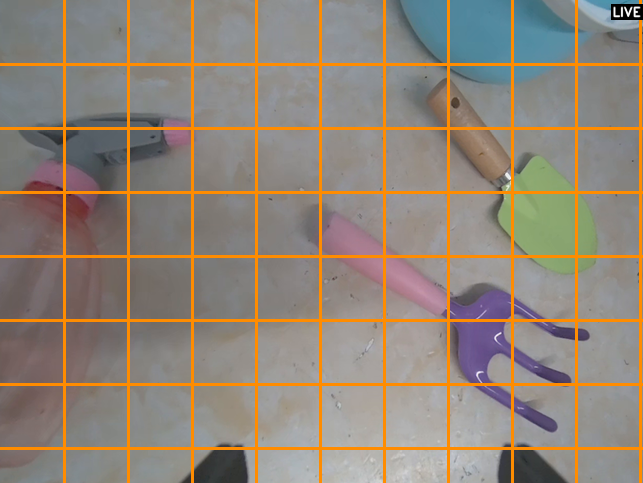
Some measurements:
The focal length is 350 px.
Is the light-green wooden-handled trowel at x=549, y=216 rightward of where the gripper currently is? yep
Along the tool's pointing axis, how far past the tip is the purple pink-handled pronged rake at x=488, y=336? 0.141m
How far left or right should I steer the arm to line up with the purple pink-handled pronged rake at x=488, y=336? right 0.092m
